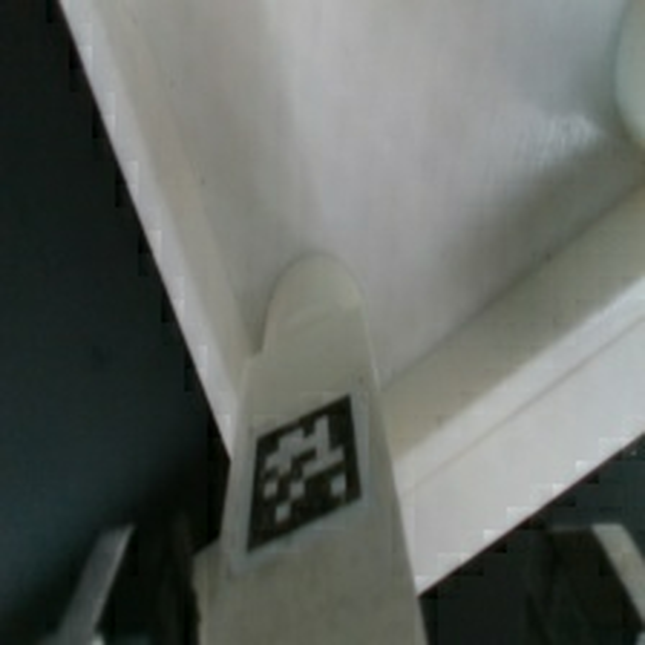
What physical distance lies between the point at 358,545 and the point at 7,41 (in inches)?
4.92

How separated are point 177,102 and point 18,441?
0.087m

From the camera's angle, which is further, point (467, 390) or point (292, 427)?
point (467, 390)

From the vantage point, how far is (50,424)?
152 mm

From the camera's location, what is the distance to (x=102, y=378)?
14.9 cm

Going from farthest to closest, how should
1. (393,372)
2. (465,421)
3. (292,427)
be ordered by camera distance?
1. (393,372)
2. (465,421)
3. (292,427)

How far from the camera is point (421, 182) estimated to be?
14.0 cm

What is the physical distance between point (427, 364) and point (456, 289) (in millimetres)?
17

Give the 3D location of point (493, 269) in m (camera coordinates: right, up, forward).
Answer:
(0.054, 0.009, 0.147)

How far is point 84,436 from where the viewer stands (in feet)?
0.504

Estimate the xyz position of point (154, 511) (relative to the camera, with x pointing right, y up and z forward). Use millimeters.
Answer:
(-61, -39, 162)

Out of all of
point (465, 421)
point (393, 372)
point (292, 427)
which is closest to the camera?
point (292, 427)

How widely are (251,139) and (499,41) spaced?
74mm

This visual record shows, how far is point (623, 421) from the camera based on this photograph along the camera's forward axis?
0.427 feet

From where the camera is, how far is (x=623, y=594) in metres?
0.073

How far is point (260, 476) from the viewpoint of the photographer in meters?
0.088

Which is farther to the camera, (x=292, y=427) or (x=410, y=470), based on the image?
(x=410, y=470)

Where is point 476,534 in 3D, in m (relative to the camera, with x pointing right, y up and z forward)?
(0.045, -0.037, 0.137)

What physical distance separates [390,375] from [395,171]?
0.039 meters

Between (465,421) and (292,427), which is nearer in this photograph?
(292,427)

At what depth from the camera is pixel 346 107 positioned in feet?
0.438

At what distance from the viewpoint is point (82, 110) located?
0.429 feet

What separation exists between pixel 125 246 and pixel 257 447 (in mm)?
72
